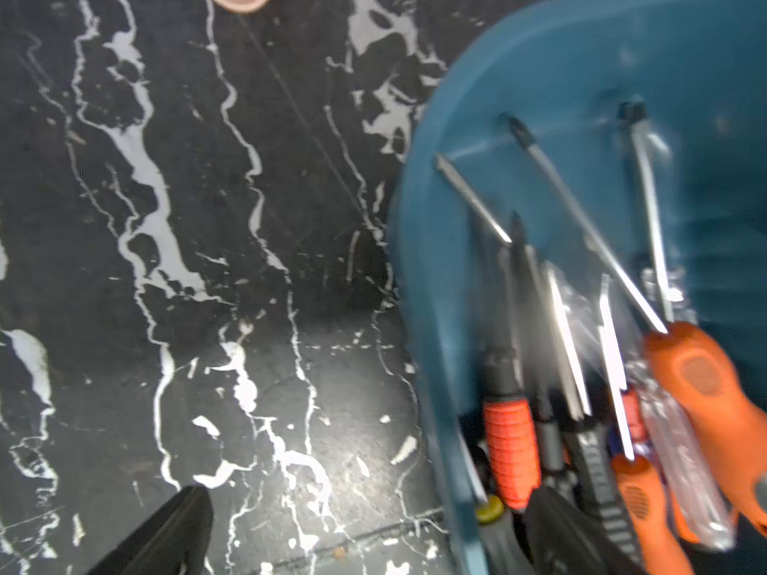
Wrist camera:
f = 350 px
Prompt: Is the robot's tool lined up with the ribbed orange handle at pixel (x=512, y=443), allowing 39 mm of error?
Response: no

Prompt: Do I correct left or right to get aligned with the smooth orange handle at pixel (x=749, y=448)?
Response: right

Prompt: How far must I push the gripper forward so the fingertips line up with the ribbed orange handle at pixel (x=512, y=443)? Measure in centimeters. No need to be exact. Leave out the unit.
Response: 4

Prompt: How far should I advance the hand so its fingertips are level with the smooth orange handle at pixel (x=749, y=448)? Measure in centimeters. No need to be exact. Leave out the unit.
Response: 3

